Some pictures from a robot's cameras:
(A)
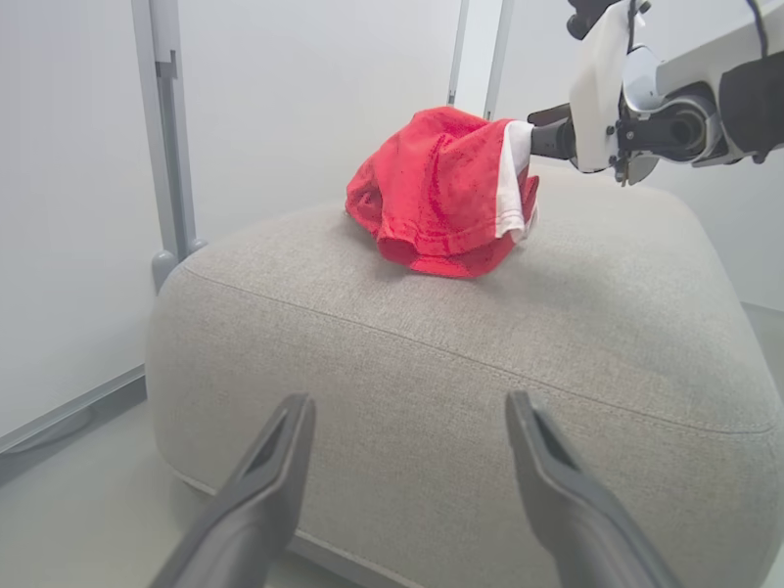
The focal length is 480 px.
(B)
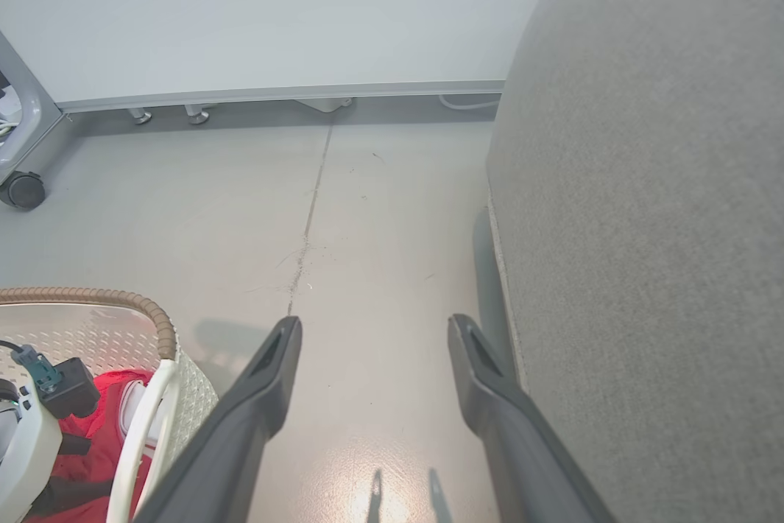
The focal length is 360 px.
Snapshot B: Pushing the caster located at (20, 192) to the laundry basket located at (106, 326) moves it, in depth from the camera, closer
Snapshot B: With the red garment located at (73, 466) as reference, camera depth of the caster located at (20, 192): farther.
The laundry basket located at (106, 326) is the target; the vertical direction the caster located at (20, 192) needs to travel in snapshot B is down.
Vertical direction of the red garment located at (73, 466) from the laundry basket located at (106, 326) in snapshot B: down
